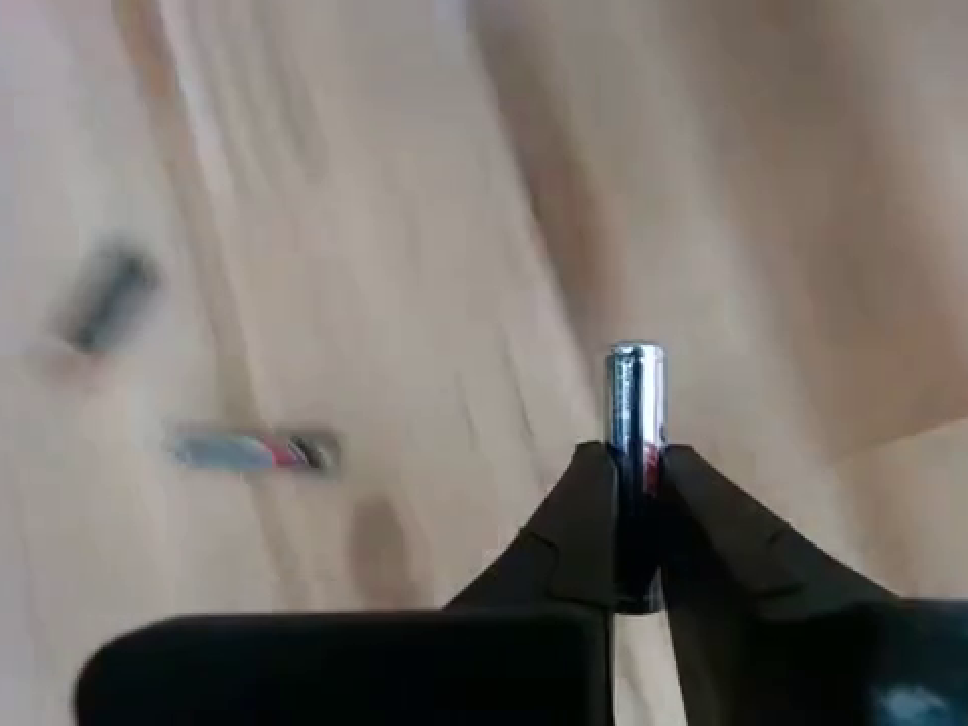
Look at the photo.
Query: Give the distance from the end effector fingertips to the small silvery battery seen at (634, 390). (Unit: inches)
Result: About 0.8 in.
